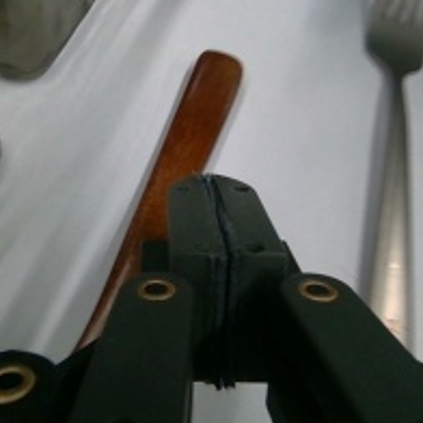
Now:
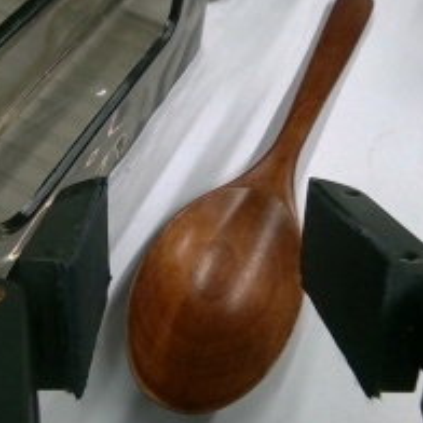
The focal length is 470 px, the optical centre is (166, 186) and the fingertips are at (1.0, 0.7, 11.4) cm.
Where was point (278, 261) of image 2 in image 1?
out of view
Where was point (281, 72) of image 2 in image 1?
[117, 188]
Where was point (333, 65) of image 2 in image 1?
[183, 175]
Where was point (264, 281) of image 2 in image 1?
out of view
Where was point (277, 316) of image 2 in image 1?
out of view
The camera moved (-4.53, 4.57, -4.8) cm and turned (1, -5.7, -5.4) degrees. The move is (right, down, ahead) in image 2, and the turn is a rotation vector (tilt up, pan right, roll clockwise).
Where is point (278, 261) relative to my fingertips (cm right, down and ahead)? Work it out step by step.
Match in image 1: out of view, so can't triangulate
Estimated depth ~ 11.3 cm
Right of the camera = (x - centre x) * depth / focal length = (278 - 166) * 11.3 / 470 = 2.7 cm
Down from the camera = (y - centre y) * depth / focal length = (261 - 186) * 11.3 / 470 = 1.8 cm
From the fingertips = (right, down, depth) - fingertips = (2.7, 1.8, 11.3) - (1.0, 0.7, 11.4) = (1.7, 1.1, -0.1) cm
Is that point where the fingertips would close? maybe
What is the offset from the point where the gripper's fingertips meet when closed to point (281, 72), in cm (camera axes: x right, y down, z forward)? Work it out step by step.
Match in image 1: (117, 188)
Lens distortion: small
Without the rotation = (117, 188) rotated by (-1, 5.7, 5.4) degrees = (164, 194)
Disparity in y = 194 - 72 = 122 px
Pixels from centre = 194 - 186 = 8 px
Depth = (focal length * move down - pixels from centre * move ahead) / disparity = (470 * 4.57 - 8 * (-4.8)) / 122 = (2147.9 - (-38.4)) / 122 = 2186.3 / 122 = 17.9 cm
Right of the camera = (x - centre x) * depth / focal length = (281 - 166) * 17.9 / 470 = 4.4 cm
Down from the camera = (y - centre y) * depth / focal length = (72 - 186) * 17.9 / 470 = -4.3 cm
From the fingertips = (right, down, depth) - fingertips = (4.4, -4.3, 17.9) - (1.0, 0.7, 11.4) = (3.4, -5.0, 6.5) cm
Is that point where the fingertips would close? no
